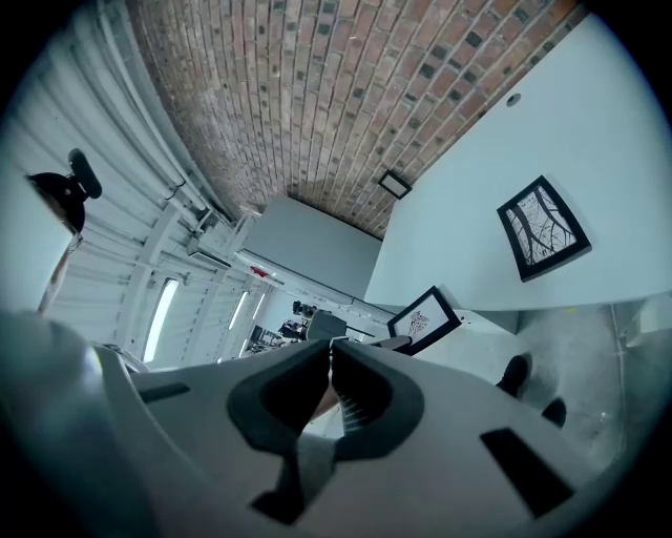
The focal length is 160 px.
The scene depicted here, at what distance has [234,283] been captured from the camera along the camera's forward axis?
4.069m

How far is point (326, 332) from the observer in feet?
5.073

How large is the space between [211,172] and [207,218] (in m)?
0.827

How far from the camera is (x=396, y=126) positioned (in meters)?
0.482

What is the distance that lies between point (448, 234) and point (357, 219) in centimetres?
87.9

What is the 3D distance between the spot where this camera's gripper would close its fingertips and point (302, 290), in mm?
1259

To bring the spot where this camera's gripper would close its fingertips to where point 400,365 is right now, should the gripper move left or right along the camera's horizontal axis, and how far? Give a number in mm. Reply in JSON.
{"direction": "right", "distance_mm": 41}

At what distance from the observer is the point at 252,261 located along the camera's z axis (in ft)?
3.188

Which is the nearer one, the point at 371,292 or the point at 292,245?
the point at 371,292

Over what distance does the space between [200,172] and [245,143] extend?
40.89 inches

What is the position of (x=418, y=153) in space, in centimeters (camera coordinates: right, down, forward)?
(36.2, -47.1, 54.8)

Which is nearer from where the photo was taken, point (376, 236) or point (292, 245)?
point (292, 245)

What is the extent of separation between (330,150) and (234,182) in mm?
1117

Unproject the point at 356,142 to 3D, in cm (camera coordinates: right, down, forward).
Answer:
(10.6, -55.9, 61.7)

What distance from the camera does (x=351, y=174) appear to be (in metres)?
0.813

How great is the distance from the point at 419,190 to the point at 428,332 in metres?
0.591

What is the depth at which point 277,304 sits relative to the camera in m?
4.158

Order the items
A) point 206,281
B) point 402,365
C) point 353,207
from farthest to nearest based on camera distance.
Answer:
1. point 206,281
2. point 353,207
3. point 402,365

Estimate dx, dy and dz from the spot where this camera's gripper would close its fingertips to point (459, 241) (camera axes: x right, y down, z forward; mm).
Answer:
(299, -107, 203)

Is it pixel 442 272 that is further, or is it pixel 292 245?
pixel 292 245

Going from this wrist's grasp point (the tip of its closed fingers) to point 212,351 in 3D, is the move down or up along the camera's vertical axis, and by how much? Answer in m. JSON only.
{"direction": "down", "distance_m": 2.592}

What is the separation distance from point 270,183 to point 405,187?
1.004m

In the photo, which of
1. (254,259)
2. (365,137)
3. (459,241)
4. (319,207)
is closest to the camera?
(459,241)

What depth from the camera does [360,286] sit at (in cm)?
108.5

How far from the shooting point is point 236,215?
214.1cm

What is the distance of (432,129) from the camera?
0.430 m

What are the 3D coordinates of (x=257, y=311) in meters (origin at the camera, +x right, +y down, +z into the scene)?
(-2.053, 1.276, 3.989)
